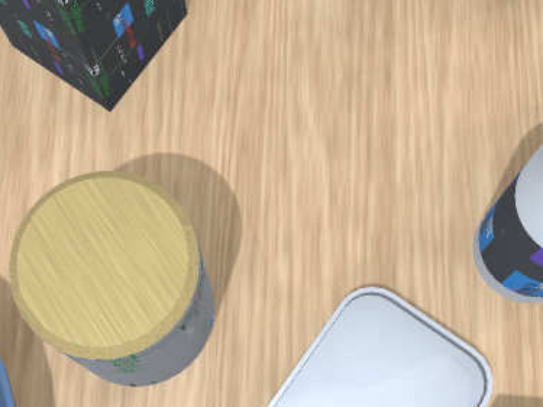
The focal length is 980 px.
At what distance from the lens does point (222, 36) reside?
20.33 inches

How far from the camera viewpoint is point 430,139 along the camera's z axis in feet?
1.64

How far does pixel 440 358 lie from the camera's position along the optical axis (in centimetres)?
46.7

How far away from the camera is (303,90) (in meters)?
0.51

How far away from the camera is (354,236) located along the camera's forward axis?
1.596 feet
